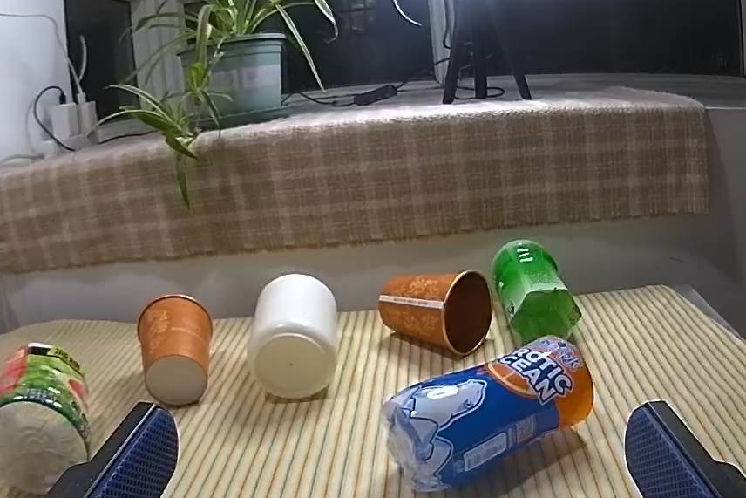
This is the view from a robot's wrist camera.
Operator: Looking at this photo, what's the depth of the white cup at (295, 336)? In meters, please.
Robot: 0.381 m or so.
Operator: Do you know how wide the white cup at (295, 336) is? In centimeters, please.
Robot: Best guess: 6.5 cm.
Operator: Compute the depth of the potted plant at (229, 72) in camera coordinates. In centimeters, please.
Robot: Close to 62.8 cm.
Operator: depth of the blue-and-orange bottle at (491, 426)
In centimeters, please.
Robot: The depth is 28.5 cm.
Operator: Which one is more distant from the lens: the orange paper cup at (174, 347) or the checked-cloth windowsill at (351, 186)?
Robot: I think the checked-cloth windowsill.
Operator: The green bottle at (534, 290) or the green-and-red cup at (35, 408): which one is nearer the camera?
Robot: The green-and-red cup is the nearer one.
